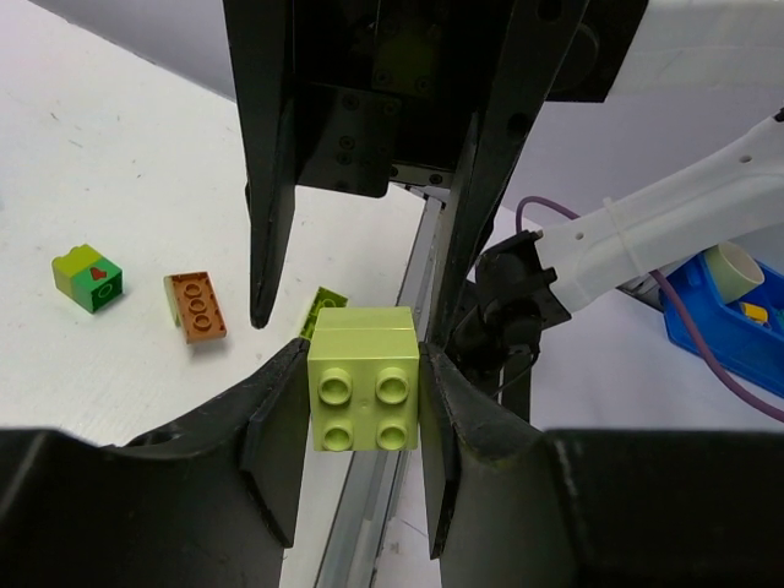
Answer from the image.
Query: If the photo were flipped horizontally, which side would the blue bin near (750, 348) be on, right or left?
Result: left
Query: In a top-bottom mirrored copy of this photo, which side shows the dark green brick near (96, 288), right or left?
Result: left
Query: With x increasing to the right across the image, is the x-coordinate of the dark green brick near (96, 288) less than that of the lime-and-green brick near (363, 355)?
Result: yes
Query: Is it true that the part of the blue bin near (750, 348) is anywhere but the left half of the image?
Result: yes
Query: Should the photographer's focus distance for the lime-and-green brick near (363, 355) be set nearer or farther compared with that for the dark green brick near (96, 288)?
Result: nearer
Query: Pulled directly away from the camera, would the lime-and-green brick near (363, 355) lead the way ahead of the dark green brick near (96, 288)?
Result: no
